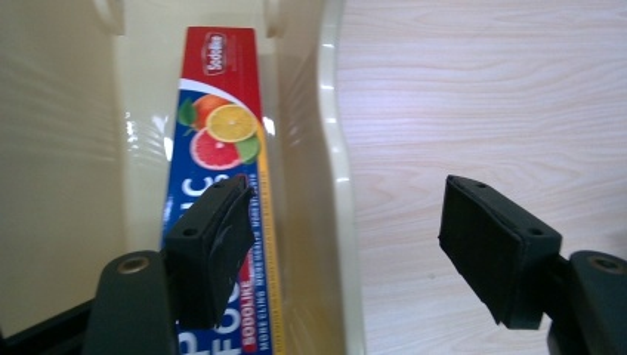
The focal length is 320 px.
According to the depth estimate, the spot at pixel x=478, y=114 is 35 cm from the camera.
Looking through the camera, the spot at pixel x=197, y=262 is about 7 cm away.
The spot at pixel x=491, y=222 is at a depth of 8 cm.
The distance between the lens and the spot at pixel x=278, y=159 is 29 cm.
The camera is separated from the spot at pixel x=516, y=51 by 36 cm.
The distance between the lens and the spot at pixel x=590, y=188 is 38 cm.
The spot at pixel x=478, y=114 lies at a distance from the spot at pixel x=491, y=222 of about 32 cm.
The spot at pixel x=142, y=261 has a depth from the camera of 7 cm.
